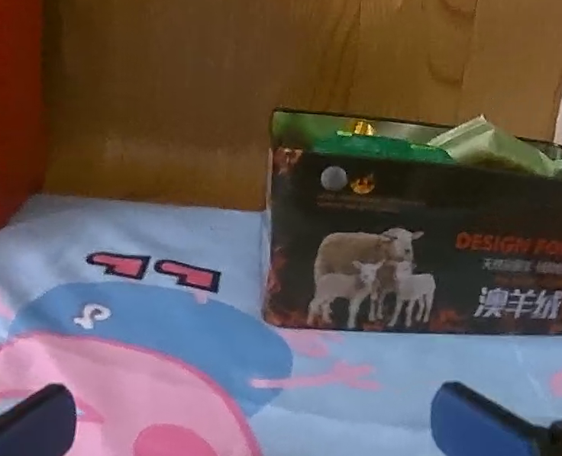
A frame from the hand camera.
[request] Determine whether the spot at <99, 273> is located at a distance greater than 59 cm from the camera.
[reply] No
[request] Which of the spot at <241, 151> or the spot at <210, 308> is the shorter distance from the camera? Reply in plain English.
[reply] Of the spot at <241, 151> and the spot at <210, 308>, the one in front from the camera's view is the spot at <210, 308>.
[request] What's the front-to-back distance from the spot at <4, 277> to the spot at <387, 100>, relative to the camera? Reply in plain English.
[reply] Measured from the camera, the spot at <387, 100> sits behind the spot at <4, 277> by 15.3 cm.
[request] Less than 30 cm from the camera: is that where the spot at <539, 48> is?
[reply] No
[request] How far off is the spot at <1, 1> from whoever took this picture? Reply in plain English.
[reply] In camera coordinates, the spot at <1, 1> has a depth of 29.5 cm.
